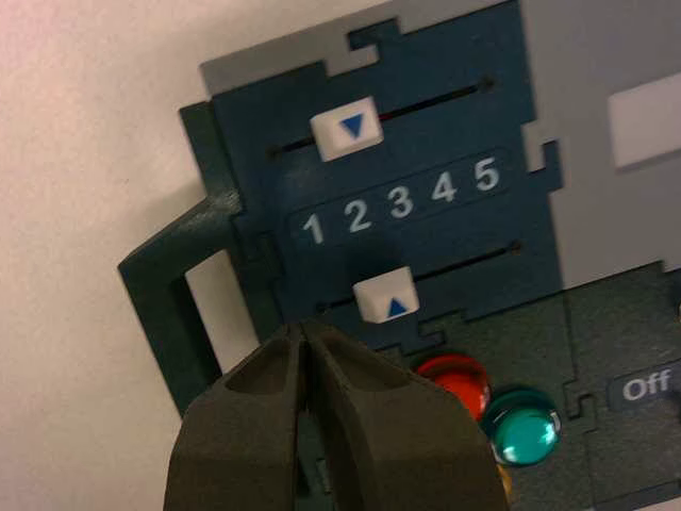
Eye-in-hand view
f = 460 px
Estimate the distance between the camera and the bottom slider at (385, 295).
~15 cm
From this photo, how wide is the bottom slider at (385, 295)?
~2 cm
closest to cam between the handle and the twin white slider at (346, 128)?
the twin white slider
